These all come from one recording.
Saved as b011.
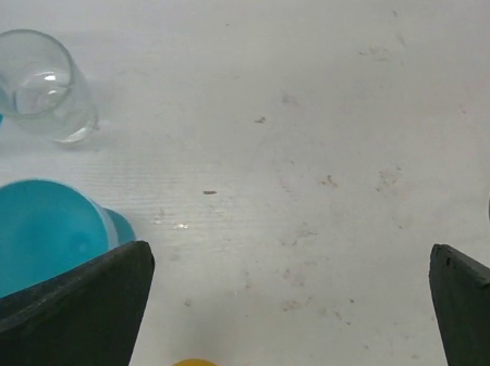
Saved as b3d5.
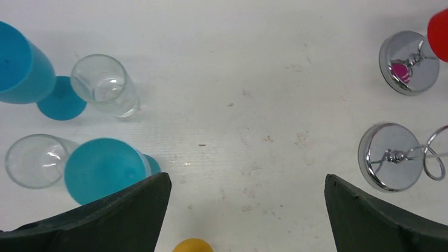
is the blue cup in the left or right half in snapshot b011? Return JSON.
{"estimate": "left"}

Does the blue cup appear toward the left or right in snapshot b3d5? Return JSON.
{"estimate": "left"}

